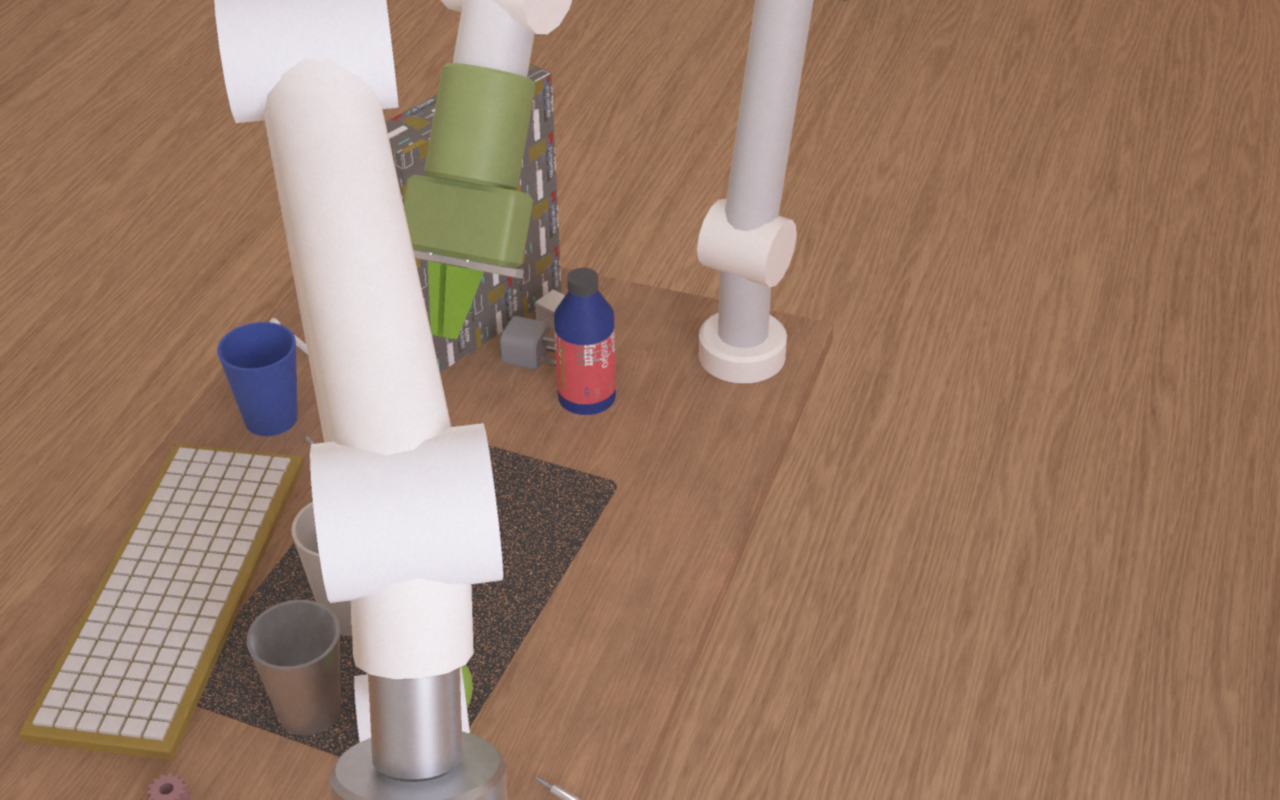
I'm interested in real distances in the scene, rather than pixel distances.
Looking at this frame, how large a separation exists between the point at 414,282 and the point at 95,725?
2.446ft

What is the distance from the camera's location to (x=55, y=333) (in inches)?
116.41

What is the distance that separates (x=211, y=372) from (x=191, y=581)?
1.452 meters

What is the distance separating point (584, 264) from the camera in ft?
10.196

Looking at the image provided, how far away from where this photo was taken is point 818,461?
268.9 cm

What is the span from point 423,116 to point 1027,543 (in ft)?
4.416

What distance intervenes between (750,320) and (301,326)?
1.604 ft

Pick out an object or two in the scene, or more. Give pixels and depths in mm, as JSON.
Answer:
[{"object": "keyboard", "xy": [165, 605], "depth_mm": 1452}, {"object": "plug", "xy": [526, 343], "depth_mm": 1699}]

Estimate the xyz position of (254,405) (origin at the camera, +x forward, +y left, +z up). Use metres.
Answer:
(1.614, 0.376, -0.005)

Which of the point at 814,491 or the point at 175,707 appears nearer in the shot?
the point at 175,707

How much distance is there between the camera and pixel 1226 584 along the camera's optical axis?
247.8 centimetres

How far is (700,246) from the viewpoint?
1629 mm

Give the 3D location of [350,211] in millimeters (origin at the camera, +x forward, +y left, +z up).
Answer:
(760, 133, 87)

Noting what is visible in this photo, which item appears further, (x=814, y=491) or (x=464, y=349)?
(x=814, y=491)

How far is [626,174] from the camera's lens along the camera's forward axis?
3.342 m

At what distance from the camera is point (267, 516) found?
1541 mm

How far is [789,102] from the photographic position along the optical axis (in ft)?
5.082

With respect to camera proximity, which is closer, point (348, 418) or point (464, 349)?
point (348, 418)
